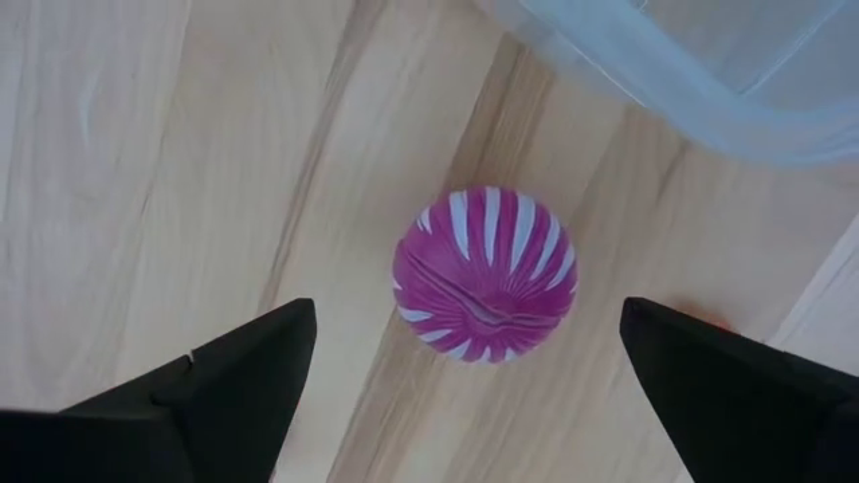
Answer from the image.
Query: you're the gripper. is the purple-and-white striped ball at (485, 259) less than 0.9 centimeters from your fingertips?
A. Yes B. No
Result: B
